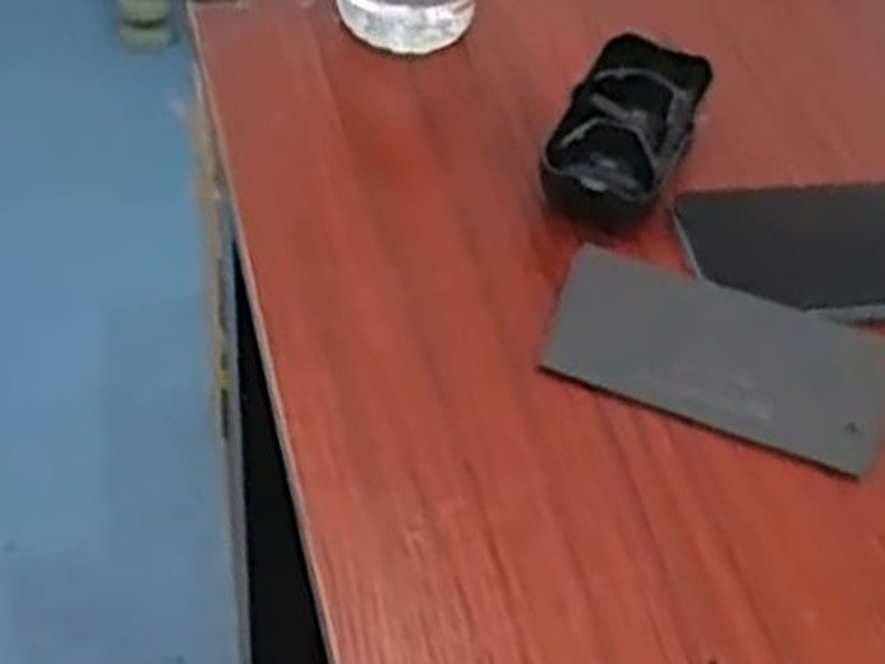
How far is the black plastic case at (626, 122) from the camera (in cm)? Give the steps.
Edge pixels: (667, 46), (575, 224)
Actual size ≈ 8.4 cm
Apparent size = √((667 − 575)² + (224 − 46)²) = 200 px
Focal length ≈ 1340 px
Depth = focal length × actual size / apparent size = 1340 × 8.4 / 200 = 56.3 cm
